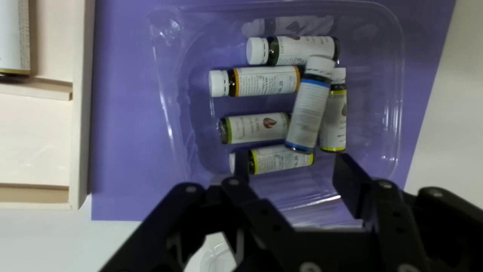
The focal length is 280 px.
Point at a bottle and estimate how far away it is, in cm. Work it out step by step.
Position in the image: (309, 107)
Edges: (298, 151), (322, 56)
Size in the image = sqrt((322 - 298)**2 + (151 - 56)**2) = 98 px
Real size ~ 7.9 cm
Distance = focal length * real size / size in the image = 280 * 7.9 / 98 = 22.6 cm
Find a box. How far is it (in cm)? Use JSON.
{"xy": [44, 104], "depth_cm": 21.6}
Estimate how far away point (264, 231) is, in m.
0.086
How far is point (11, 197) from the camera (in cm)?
21.9
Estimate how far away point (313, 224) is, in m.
0.296
